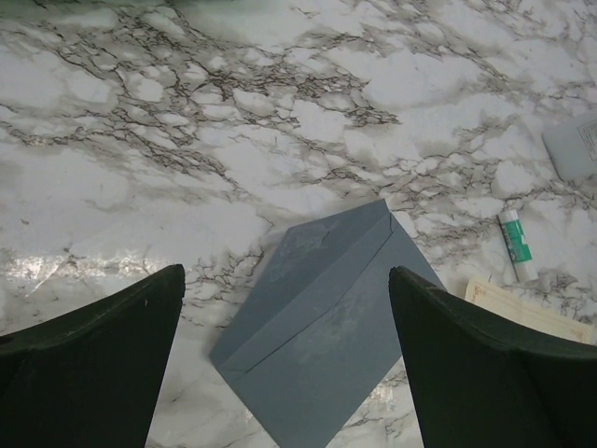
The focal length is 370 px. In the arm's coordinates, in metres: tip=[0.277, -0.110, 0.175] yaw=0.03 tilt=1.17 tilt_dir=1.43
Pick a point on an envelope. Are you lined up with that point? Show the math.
Envelope: at (310, 344)
Where the gripper would land if lowered vertically: (219, 299)
Offset right in the picture ~ 0.079 m
Offset up in the picture ~ -0.037 m
Picture right, in the arm's axes = (cos(yaw), sin(yaw)) = (cos(0.03), sin(0.03)) = (1.000, 0.030)
Picture up, in the arm's axes = (-sin(yaw), cos(yaw)) = (-0.030, 1.000)
Move = offset right * picture right + offset up * picture up = 0.079 * (1.000, 0.030) + (-0.037) * (-0.030, 1.000) = (0.080, -0.035) m
Goal = tip + move = (0.277, -0.110) + (0.080, -0.035) = (0.357, -0.145) m
Length of the move = sqrt(0.080**2 + (-0.035)**2) = 0.087 m
Lined up (within 0.02 m)? 0.087 >= 0.02, so no
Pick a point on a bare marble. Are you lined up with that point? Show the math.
Bare marble: at (174, 131)
Where the gripper would land if lowered vertically: (219, 299)
Offset right in the picture ~ -0.046 m
Offset up in the picture ~ 0.137 m
Picture right, in the arm's axes = (cos(yaw), sin(yaw)) = (cos(0.03), sin(0.03)) = (1.000, 0.030)
Picture up, in the arm's axes = (-sin(yaw), cos(yaw)) = (-0.030, 1.000)
Move = offset right * picture right + offset up * picture up = -0.046 * (1.000, 0.030) + 0.137 * (-0.030, 1.000) = (-0.050, 0.136) m
Goal = tip + move = (0.277, -0.110) + (-0.050, 0.136) = (0.227, 0.026) m
Length of the move = sqrt((-0.050)**2 + 0.136**2) = 0.145 m
Lined up (within 0.02 m)? 0.145 >= 0.02, so no
